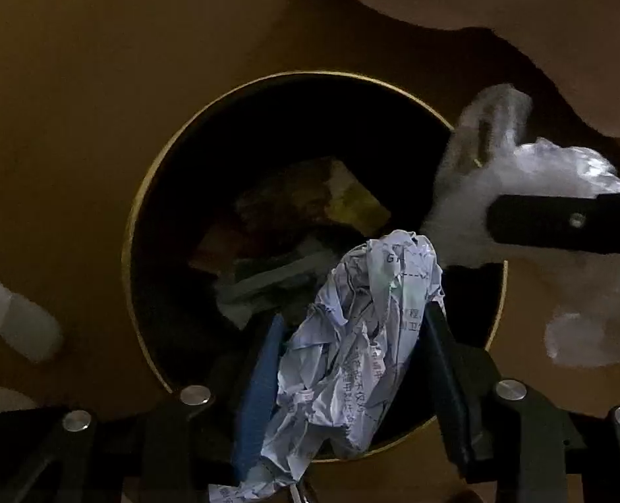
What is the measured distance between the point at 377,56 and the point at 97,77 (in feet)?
1.084

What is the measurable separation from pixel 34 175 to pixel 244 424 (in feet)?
1.346

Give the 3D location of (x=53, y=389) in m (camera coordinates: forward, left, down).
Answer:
(0.366, 0.286, 0.156)

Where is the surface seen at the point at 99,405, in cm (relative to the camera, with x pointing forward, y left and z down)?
(38.2, 23.3, 17.2)

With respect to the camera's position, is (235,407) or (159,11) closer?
(235,407)

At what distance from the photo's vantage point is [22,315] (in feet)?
1.140

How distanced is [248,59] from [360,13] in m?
0.159

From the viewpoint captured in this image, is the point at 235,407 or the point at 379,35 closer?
the point at 235,407

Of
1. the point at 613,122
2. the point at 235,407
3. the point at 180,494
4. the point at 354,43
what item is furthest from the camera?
the point at 354,43

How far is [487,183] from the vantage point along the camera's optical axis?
16.6 cm

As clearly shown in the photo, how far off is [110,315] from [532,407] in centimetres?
40.6

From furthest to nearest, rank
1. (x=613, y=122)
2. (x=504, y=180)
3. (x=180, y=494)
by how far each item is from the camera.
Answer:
1. (x=613, y=122)
2. (x=504, y=180)
3. (x=180, y=494)

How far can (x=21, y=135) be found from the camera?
13.71 inches

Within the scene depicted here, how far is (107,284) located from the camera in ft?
1.259

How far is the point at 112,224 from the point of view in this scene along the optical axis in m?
0.384

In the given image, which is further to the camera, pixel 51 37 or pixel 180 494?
pixel 51 37

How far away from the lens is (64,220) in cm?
36.9

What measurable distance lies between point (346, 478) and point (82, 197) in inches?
17.99

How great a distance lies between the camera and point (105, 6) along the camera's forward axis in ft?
1.208

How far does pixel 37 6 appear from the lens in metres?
0.341

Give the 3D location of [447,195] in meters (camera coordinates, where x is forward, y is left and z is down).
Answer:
(0.177, -0.063, -0.025)

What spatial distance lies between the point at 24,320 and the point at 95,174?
0.576 ft

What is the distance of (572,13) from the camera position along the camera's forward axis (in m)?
0.242
